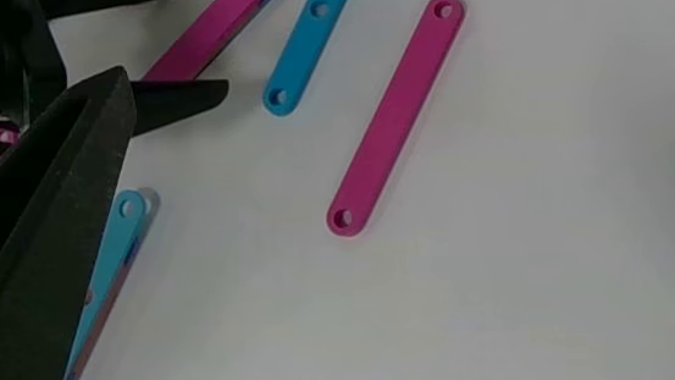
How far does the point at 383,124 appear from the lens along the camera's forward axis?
38.7 cm

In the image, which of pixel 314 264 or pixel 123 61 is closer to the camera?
pixel 314 264

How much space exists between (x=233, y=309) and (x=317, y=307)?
4.6 centimetres

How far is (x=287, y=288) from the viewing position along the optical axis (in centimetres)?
39.9

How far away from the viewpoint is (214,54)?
43.6 cm

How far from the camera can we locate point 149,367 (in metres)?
0.420

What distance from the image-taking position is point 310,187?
0.403 m

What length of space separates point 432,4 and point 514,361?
17.3cm

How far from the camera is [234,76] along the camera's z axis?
0.433m

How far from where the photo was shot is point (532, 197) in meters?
0.360

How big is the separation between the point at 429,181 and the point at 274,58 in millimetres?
112

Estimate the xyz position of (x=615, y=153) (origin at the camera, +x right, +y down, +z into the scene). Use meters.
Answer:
(0.124, -0.016, 0.349)

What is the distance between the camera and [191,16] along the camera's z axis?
45.1 cm

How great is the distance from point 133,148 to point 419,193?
16.9cm

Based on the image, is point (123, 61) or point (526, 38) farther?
point (123, 61)

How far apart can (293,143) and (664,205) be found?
182 millimetres

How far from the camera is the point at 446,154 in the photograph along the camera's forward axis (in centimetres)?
37.9

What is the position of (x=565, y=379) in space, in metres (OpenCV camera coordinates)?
(0.098, 0.080, 0.342)

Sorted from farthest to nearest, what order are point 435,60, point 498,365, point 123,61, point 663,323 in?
point 123,61, point 435,60, point 498,365, point 663,323

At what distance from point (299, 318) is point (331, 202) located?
5.8 cm

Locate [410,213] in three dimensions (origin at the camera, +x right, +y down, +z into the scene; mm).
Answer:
(35, 11, 381)

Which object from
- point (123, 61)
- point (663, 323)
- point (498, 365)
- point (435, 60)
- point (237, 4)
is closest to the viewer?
point (663, 323)

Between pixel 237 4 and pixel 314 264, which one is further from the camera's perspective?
pixel 237 4
